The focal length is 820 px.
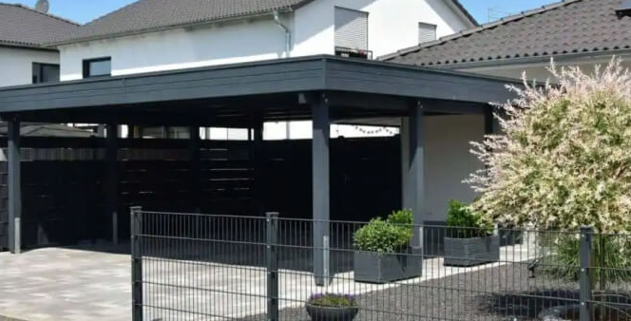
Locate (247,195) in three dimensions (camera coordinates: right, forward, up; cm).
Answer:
(-162, 1967, -83)

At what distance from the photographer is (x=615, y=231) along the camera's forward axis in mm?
7284

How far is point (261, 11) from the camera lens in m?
19.8

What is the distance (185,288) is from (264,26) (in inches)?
532

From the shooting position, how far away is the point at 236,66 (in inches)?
434

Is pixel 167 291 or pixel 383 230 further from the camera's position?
pixel 383 230

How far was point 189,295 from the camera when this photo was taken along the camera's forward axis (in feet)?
27.4

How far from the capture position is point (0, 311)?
921 cm

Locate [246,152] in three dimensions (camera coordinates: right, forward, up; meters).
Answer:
(-1.65, 19.68, 0.19)

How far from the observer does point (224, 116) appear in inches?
699

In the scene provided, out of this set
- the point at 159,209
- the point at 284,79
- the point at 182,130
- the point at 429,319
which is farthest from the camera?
the point at 182,130

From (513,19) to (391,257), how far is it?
32.2 ft

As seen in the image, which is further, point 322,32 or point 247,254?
point 322,32

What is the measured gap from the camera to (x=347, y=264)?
11.7 meters

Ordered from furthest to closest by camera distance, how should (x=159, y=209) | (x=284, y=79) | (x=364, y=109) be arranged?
(x=159, y=209) → (x=364, y=109) → (x=284, y=79)

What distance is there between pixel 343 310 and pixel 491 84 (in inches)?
261

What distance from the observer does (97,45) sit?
2437cm

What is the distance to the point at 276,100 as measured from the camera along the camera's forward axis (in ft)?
39.5

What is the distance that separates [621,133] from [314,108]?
410 centimetres

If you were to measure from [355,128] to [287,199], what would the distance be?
4.31 meters

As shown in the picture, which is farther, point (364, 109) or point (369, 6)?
point (369, 6)

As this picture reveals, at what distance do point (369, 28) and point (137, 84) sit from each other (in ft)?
33.9

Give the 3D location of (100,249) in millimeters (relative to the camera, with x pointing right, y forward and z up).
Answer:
(-4093, 15580, -1689)
